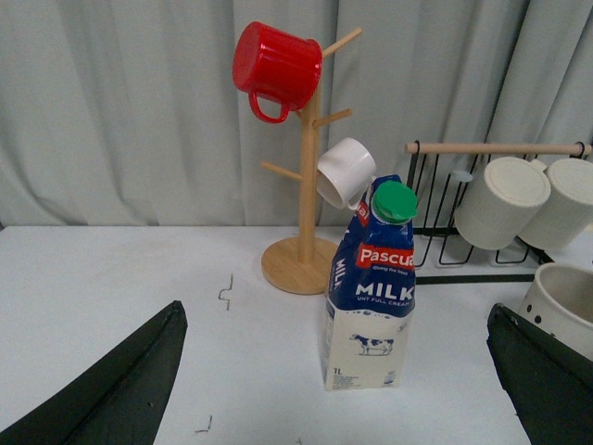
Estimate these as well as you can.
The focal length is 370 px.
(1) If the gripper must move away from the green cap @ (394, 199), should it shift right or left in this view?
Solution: left
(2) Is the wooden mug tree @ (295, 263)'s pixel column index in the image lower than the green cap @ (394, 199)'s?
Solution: yes
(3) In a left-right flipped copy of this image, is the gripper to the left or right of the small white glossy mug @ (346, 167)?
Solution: right
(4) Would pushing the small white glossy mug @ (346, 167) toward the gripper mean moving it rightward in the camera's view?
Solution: no
